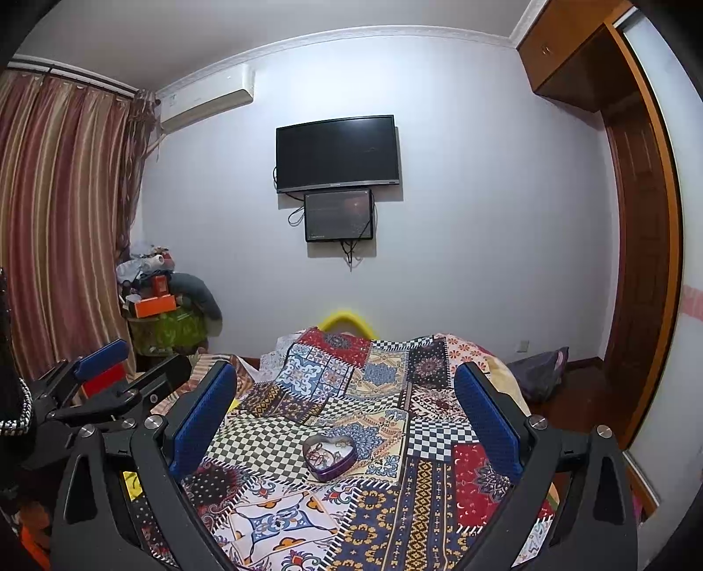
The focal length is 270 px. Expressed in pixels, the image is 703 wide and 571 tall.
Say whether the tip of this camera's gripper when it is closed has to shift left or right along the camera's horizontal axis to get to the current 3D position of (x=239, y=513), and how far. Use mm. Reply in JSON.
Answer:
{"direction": "left", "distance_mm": 161}

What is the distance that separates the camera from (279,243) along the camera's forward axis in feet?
5.412

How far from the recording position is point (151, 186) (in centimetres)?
173.1

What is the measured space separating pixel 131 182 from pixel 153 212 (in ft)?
1.128

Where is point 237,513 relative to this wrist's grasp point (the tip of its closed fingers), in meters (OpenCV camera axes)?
(-0.164, 0.310, 0.161)

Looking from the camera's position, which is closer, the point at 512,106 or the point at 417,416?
the point at 417,416

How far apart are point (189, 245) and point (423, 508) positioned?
80.10 inches

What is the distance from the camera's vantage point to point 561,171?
124.2 cm

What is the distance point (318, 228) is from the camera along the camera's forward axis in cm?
152.1

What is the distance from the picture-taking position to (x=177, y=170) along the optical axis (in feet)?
5.482

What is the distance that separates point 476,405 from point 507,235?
165.2cm

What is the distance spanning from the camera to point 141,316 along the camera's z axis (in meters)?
1.299

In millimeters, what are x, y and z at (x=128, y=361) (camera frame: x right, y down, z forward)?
(-1487, 492, 1408)

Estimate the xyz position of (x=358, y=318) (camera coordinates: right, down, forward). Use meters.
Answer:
(0.096, 0.169, 1.635)

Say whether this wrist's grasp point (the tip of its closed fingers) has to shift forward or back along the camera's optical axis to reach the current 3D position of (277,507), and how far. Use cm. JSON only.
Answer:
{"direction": "forward", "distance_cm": 18.8}

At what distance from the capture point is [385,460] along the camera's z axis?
0.387 m

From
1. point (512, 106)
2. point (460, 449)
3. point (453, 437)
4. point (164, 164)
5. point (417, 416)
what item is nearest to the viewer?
point (460, 449)

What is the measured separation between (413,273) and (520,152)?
1.083 m

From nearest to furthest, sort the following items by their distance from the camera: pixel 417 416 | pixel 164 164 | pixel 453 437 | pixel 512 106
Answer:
pixel 453 437
pixel 417 416
pixel 512 106
pixel 164 164

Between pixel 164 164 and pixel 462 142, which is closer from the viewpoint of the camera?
pixel 462 142

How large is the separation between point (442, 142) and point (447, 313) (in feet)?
3.421

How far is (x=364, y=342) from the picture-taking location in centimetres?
103.2

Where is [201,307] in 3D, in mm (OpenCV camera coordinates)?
(-959, 113, 1675)

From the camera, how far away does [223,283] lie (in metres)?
1.761

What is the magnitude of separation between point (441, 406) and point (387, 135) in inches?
55.25

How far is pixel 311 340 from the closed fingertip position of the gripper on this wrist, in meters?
0.818

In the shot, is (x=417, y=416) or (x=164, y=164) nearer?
(x=417, y=416)
